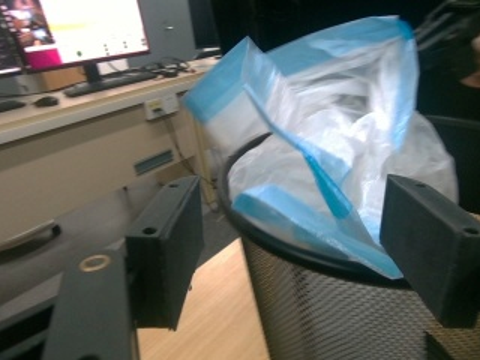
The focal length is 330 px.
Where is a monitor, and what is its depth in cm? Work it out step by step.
Pixel: (86, 33)
Endpoints: (20, 48), (149, 48)
Size in pixels = 149 - 20 = 129 px
Real size ≈ 59.1 cm
Distance from the camera = focal length × real size / size in pixels = 330 × 59.1 / 129 = 151.2 cm
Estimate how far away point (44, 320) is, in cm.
6.8
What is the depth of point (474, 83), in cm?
29.4
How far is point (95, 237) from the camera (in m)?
1.735
